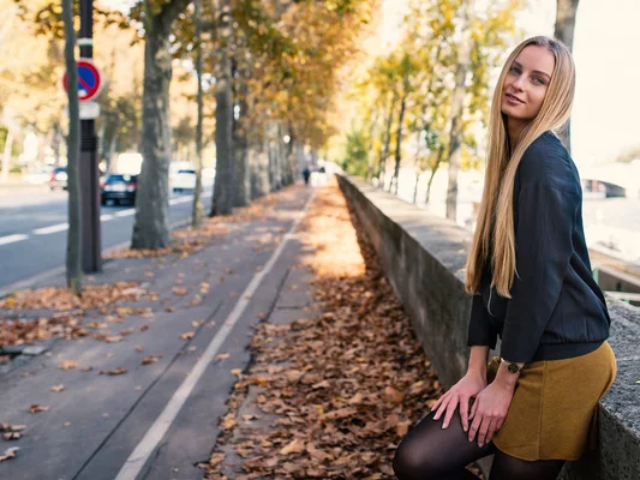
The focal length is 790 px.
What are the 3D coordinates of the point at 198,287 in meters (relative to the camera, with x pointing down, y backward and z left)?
(0.72, -12.15, 1.85)

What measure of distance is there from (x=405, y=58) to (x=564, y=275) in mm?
28943

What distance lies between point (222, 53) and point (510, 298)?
23886 mm

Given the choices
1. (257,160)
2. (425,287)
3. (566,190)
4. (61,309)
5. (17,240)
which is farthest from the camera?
(257,160)

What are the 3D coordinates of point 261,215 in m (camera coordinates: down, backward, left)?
(-0.90, -29.13, 2.16)

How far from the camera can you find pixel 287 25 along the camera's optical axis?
3036 centimetres

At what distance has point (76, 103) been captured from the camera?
11073mm

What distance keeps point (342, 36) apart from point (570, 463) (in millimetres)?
30790

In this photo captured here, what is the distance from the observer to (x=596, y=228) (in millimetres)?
29573

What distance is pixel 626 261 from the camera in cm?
2334

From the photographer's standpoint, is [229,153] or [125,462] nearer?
[125,462]

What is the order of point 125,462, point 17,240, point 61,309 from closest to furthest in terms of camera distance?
point 125,462
point 61,309
point 17,240

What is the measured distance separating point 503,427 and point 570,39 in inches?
207

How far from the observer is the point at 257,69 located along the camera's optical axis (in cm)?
3038

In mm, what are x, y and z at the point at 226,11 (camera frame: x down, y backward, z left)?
(-6683, -23229, 2735)

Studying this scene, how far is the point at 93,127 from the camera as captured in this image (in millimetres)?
13243

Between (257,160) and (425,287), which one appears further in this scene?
(257,160)

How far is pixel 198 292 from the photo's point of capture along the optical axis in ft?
38.4

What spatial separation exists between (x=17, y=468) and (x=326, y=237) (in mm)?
15992

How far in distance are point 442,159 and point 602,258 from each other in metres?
7.96

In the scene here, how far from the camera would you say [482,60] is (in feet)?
81.4

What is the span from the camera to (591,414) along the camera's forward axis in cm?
236

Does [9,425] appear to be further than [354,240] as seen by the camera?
No
